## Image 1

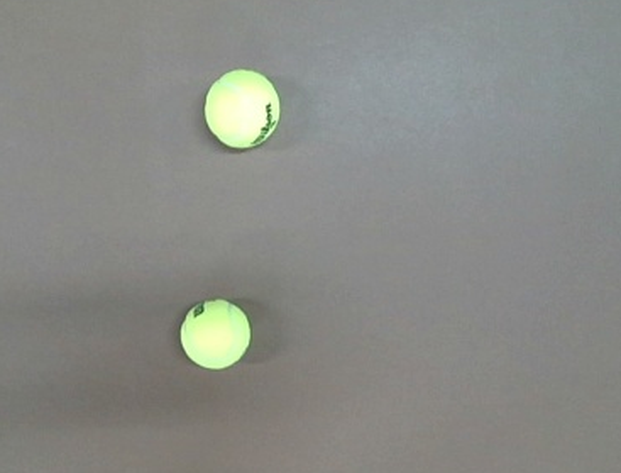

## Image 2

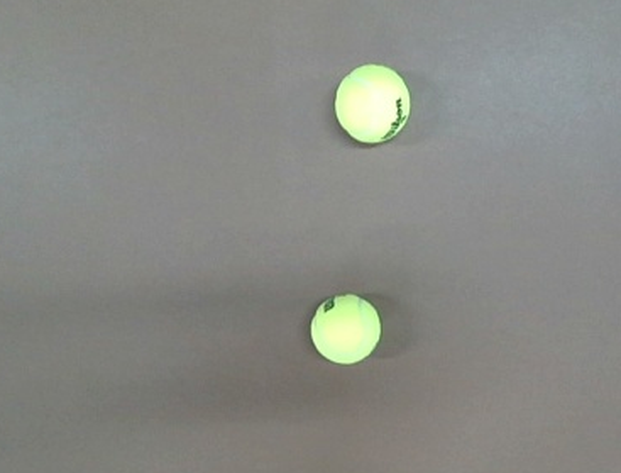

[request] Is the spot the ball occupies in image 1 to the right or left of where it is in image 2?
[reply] left
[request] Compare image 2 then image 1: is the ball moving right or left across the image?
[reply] left
